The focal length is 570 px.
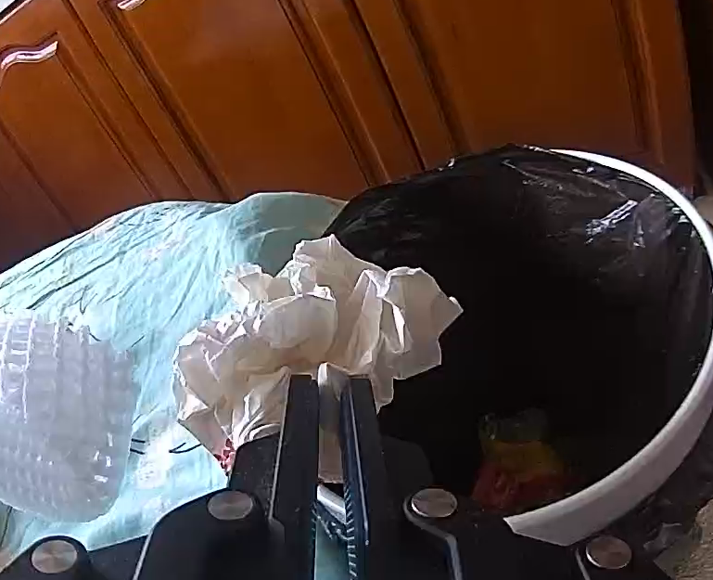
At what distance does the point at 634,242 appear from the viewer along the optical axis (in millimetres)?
247

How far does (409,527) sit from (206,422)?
0.217 feet

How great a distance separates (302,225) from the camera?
0.422 meters

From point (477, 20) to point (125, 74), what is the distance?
0.589 meters

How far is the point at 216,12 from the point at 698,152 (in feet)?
2.689

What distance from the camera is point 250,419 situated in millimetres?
120

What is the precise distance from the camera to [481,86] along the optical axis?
2.552 feet

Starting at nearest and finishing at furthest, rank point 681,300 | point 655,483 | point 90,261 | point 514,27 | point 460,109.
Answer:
point 655,483, point 681,300, point 90,261, point 514,27, point 460,109

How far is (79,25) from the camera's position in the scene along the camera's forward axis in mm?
809

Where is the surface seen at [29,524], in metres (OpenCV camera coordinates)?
(-0.182, 0.138, 0.267)

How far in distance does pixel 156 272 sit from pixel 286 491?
1.191 ft

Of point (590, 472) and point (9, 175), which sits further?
point (9, 175)

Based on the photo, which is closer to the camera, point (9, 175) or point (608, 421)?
point (608, 421)

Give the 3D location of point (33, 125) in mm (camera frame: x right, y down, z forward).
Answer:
(-656, -326, 994)

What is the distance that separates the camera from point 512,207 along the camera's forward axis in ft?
0.942

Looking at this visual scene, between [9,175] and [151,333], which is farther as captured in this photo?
[9,175]

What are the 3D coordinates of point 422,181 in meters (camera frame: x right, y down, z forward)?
(0.034, -0.055, 0.285)

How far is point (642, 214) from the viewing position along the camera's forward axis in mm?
236

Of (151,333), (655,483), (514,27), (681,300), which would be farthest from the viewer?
(514,27)

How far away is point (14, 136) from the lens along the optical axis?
102.9cm

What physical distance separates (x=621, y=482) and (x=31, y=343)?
0.622 ft

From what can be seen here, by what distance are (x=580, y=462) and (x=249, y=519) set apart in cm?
31.3

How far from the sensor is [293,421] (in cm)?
10.0
